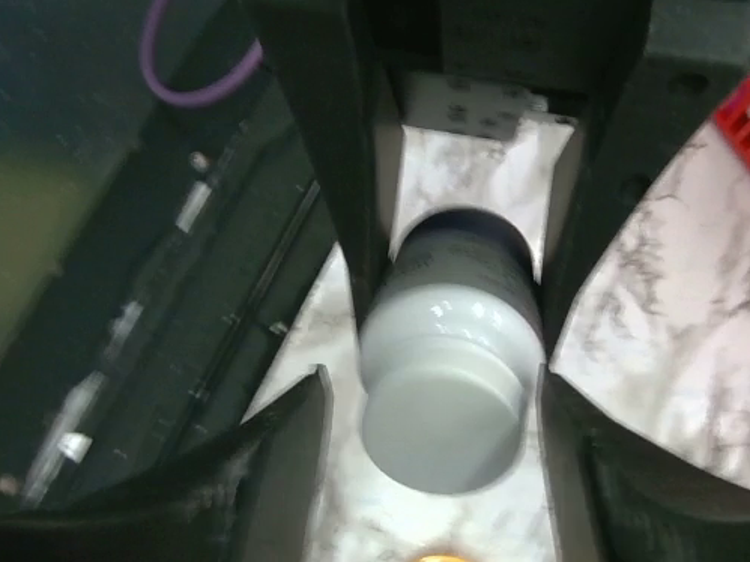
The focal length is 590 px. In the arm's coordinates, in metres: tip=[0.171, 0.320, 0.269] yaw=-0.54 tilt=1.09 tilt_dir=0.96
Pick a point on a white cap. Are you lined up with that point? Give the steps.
White cap: at (447, 407)
Spot straight below the gripper: (432, 390)
Gap right in the image ≈ 0.002 m
Gap up in the image ≈ -0.006 m
Image right, in the arm's axes = (cos(yaw), sin(yaw)) = (cos(-0.54), sin(-0.54)) = (0.858, -0.514)
Image up, in the arm's axes = (-sin(yaw), cos(yaw)) = (0.514, 0.858)
Move = gap right × image right + gap up × image up = 0.002 × (0.858, -0.514) + (-0.006) × (0.514, 0.858) = (-0.001, -0.006) m
New position = tip + move = (0.171, 0.320) + (-0.001, -0.006) = (0.170, 0.314) m
Distance to move = √((-0.001)² + (-0.006)²) = 0.006 m
Lined up (within 0.02 m)? 0.006 < 0.02, so yes
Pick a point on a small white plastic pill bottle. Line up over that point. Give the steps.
Small white plastic pill bottle: at (450, 338)
Spot straight below the gripper: (432, 390)
Gap right in the image ≈ 0.004 m
Gap up in the image ≈ 0.011 m
Image right, in the arm's axes = (cos(yaw), sin(yaw)) = (cos(-0.54), sin(-0.54)) = (0.858, -0.514)
Image up, in the arm's axes = (-sin(yaw), cos(yaw)) = (0.514, 0.858)
Move = gap right × image right + gap up × image up = 0.004 × (0.858, -0.514) + 0.011 × (0.514, 0.858) = (0.009, 0.007) m
New position = tip + move = (0.171, 0.320) + (0.009, 0.007) = (0.180, 0.327) m
Distance to move = √(0.009² + 0.007²) = 0.011 m
Lined up already (within 0.02 m)? 0.011 < 0.02, so yes
